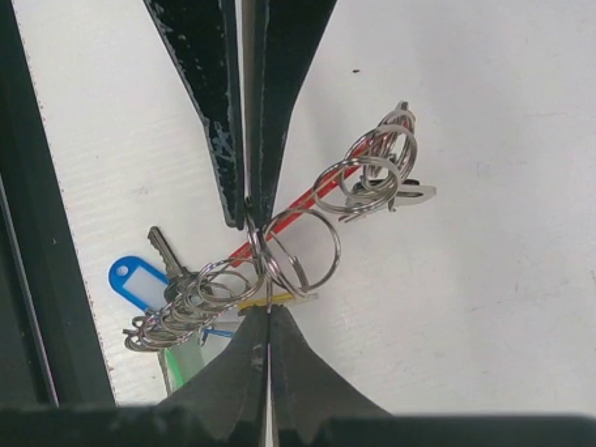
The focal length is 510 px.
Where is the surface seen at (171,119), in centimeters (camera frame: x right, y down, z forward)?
(-7.1, -5.7, 28.6)

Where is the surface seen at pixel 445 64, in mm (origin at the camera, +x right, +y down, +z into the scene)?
(83, -89, 300)

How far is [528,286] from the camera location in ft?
0.918

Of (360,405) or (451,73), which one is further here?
(451,73)

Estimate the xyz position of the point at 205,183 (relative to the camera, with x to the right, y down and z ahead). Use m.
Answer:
(-0.051, -0.021, 0.280)

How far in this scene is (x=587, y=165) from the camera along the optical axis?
11.55 inches

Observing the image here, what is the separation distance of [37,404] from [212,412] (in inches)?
9.01

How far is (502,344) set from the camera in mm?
273

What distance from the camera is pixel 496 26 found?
30.5 centimetres

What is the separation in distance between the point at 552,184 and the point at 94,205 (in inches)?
9.95

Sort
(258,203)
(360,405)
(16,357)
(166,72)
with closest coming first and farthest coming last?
(360,405)
(258,203)
(16,357)
(166,72)

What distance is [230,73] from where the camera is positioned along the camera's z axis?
0.108 meters

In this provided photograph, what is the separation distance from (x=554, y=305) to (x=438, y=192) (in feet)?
0.286

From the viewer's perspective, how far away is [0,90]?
286mm

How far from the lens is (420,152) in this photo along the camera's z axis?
29.0 cm

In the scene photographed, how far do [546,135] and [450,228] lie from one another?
0.254ft

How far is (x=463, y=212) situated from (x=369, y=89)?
0.283 feet

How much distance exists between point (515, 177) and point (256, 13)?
0.229 metres

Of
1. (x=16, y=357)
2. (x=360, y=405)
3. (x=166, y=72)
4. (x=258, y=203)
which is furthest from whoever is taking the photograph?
(x=166, y=72)

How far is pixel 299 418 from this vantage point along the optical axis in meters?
0.071

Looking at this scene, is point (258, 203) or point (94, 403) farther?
point (94, 403)

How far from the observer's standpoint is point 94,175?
0.911 ft

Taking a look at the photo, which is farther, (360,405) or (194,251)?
(194,251)
